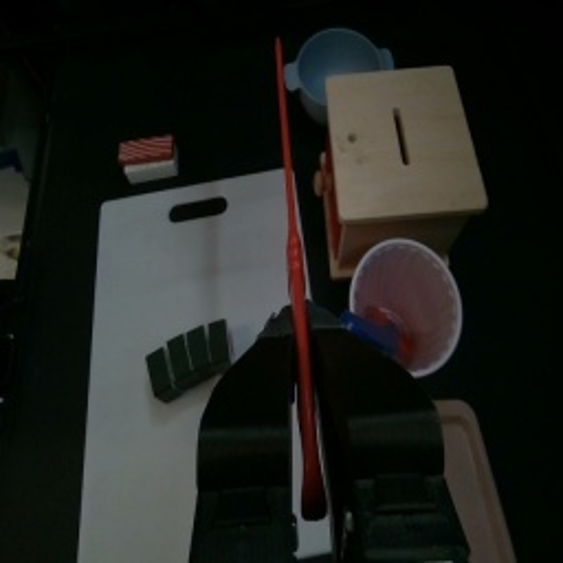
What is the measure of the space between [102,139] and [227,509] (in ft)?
1.764

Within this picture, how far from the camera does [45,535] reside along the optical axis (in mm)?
347

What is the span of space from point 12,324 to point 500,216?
620 mm

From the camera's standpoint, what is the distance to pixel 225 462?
71 mm

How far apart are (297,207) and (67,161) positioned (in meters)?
0.339

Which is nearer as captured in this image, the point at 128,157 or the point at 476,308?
the point at 476,308

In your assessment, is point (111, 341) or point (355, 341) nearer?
point (355, 341)

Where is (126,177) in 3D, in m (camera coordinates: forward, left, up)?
(0.479, 0.220, 0.110)

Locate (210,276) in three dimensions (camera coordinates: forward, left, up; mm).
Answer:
(428, 92, 6)

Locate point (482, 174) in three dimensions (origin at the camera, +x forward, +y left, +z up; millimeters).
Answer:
(462, -269, 109)

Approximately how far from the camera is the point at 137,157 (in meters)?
0.453

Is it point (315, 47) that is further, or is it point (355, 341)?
point (315, 47)

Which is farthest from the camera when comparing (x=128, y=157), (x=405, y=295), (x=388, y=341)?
(x=128, y=157)

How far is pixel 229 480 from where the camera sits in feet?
0.233

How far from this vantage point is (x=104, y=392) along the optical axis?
1.276 ft

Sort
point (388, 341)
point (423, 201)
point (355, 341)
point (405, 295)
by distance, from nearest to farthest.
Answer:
point (355, 341)
point (388, 341)
point (423, 201)
point (405, 295)

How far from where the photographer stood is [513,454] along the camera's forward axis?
353 mm

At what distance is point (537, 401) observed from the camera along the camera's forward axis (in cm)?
36.8

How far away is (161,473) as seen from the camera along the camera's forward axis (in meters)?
0.361

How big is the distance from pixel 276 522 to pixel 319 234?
387mm

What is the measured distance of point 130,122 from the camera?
0.510 meters

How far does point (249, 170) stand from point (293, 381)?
0.398 metres

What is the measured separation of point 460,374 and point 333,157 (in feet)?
0.752
